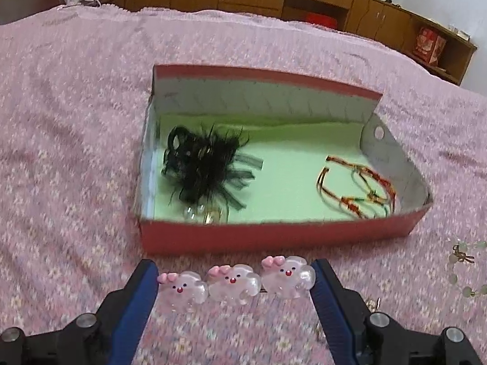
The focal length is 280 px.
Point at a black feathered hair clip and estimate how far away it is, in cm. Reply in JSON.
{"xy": [198, 161], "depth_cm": 23.3}
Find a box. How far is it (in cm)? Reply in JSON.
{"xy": [294, 119], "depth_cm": 32.4}
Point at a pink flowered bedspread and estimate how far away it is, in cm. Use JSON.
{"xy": [5, 156], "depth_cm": 24.8}
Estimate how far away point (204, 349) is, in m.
0.167
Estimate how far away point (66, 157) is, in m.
0.260
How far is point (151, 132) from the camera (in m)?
0.258
